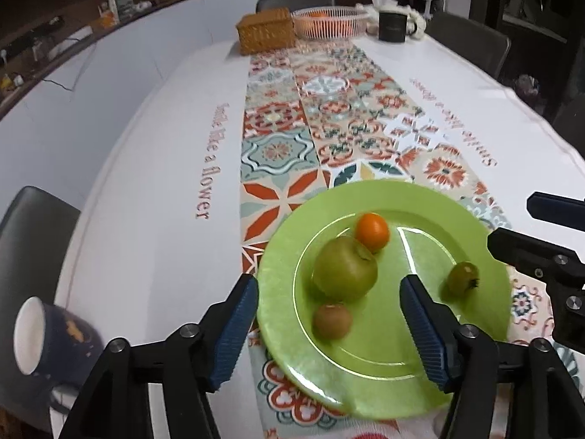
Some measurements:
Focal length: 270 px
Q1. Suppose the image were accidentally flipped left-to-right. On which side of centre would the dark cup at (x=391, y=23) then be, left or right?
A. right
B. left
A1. B.

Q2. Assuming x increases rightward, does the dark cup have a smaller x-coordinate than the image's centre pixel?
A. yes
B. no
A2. B.

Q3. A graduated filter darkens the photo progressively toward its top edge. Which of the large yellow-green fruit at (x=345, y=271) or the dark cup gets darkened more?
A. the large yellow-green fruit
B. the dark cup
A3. B.

